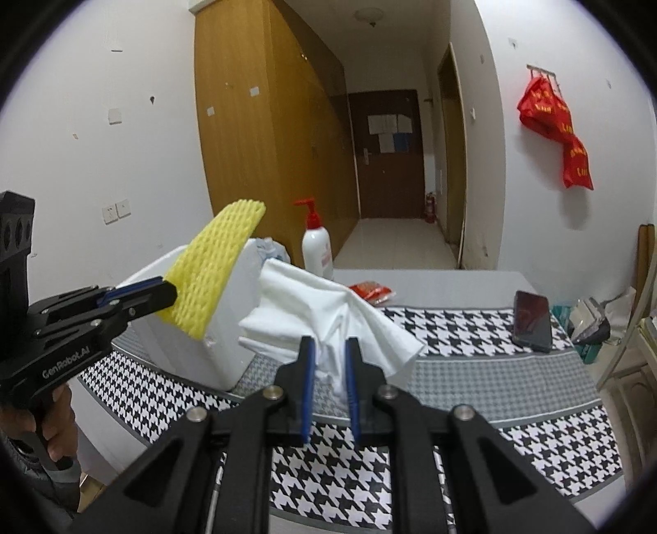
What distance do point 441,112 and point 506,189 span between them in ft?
6.00

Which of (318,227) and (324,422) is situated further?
(318,227)

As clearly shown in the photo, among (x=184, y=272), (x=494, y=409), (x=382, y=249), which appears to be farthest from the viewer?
(x=382, y=249)

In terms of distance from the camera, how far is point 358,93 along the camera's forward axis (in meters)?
3.00

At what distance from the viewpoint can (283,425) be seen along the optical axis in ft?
0.21

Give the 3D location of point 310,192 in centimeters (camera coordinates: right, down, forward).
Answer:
(-14.5, -68.2, 188.4)

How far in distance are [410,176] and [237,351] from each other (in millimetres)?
3746

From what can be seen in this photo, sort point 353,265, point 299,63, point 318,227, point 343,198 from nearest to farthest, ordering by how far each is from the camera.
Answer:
point 318,227 → point 299,63 → point 353,265 → point 343,198

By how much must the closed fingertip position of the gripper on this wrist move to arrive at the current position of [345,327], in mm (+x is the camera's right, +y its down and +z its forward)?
(8, -11, 1)

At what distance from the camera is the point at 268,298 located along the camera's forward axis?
14.9cm

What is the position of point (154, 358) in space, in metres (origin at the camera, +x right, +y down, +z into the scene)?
(-0.287, 0.131, 0.326)

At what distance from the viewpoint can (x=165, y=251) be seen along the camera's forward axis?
125.2 centimetres

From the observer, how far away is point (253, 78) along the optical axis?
111.1 cm

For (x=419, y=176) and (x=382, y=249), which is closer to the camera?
(x=382, y=249)

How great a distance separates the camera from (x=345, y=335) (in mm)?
127

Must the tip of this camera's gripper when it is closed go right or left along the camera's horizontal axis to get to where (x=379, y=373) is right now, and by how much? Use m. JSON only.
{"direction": "right", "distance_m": 0.018}

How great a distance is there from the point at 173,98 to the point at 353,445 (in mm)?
1864

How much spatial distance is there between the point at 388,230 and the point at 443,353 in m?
3.14

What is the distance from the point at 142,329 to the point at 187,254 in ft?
0.75

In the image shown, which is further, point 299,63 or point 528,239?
point 299,63

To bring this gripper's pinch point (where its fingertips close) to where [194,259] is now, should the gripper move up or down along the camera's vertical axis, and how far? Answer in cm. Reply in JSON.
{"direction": "up", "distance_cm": 5.1}

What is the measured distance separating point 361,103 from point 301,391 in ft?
13.23

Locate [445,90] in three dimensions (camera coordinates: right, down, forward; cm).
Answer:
(120.2, -194.8, 184.7)

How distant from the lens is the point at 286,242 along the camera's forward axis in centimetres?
159.6

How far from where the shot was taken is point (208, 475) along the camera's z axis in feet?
0.16

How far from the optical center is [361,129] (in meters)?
3.27

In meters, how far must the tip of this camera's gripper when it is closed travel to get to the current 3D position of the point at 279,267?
0.06
